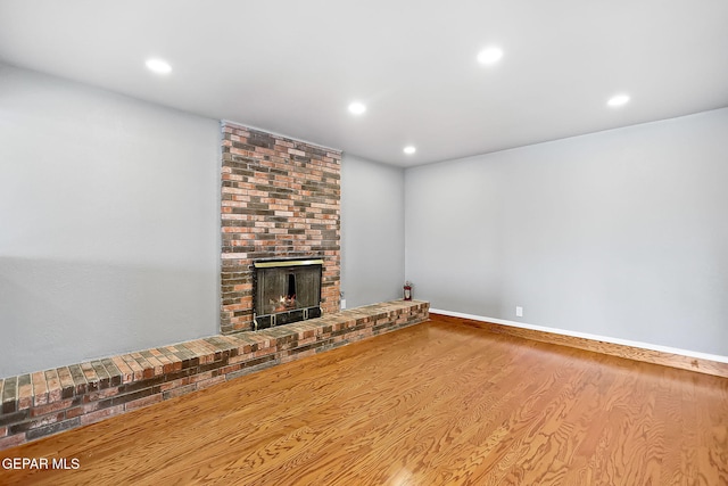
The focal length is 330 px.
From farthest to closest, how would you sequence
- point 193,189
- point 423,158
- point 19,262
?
point 423,158, point 193,189, point 19,262

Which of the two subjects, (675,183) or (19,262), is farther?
(675,183)

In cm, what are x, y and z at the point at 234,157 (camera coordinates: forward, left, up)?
(365, 142, 94)

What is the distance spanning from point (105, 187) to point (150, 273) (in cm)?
84

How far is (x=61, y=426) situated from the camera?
215 cm

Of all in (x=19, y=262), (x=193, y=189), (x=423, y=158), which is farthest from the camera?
(x=423, y=158)

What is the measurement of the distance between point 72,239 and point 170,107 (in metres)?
1.47

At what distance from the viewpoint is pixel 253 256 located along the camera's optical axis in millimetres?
3770

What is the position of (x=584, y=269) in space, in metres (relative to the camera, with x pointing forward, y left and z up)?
(3.98, -2.63, -0.31)

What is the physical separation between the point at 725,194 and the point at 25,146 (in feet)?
20.0

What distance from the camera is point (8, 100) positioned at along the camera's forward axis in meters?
2.47

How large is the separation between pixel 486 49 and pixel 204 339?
3.51 meters

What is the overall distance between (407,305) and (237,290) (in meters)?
2.50

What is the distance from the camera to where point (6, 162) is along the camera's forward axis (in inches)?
96.7

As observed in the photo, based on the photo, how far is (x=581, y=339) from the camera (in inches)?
155

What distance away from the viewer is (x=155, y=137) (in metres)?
3.15

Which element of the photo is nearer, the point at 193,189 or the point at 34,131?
the point at 34,131

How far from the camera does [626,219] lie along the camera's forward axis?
146 inches

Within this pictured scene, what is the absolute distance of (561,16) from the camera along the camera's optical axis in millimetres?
1928

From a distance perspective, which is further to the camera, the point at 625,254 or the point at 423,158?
the point at 423,158

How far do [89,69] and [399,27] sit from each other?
2.36m

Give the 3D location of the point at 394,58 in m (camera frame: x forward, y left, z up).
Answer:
(2.37, -0.21, 1.31)

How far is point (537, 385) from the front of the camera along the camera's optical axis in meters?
2.87
